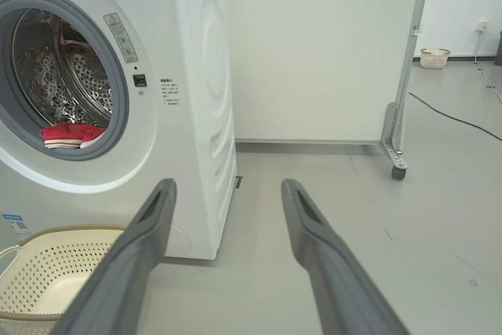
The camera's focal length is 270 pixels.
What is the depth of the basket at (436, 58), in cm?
223.0
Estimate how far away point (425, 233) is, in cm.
74.1
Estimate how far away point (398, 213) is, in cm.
82.3
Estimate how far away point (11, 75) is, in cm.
59.1
